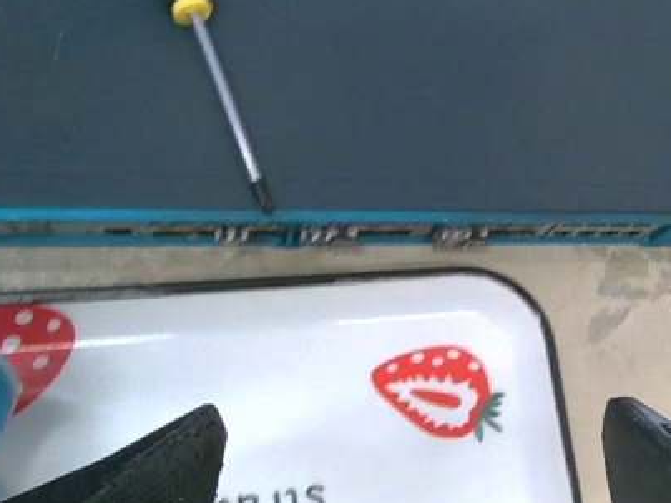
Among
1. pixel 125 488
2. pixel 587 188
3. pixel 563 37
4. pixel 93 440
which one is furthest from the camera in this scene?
pixel 563 37

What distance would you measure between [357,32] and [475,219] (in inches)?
4.37

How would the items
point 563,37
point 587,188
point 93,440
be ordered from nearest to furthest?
point 93,440 → point 587,188 → point 563,37

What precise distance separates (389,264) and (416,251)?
16 mm

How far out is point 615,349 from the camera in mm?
373

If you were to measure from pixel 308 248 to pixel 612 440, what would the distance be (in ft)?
0.817

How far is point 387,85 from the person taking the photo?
0.357m

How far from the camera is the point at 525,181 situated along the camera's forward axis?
34.9 centimetres

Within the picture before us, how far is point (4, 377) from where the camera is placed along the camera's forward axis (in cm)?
29.2

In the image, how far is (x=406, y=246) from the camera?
37.3 cm

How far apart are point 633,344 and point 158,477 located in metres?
0.323

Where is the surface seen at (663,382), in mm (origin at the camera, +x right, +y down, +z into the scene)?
(182, 72, 370)

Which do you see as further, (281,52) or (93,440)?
(281,52)

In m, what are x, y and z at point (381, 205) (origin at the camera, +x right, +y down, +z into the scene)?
(0.023, -0.021, 0.336)

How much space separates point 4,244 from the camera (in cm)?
35.2

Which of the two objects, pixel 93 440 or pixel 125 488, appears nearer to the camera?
pixel 125 488

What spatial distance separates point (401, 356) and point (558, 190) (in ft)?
0.378

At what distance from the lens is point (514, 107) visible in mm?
363

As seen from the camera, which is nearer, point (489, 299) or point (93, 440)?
point (93, 440)

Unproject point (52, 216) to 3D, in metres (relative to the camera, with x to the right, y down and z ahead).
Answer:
(-0.115, -0.014, 0.320)

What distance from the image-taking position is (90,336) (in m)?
0.341

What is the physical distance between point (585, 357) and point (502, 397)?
5.6cm

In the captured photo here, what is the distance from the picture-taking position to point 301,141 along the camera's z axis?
1.121 feet
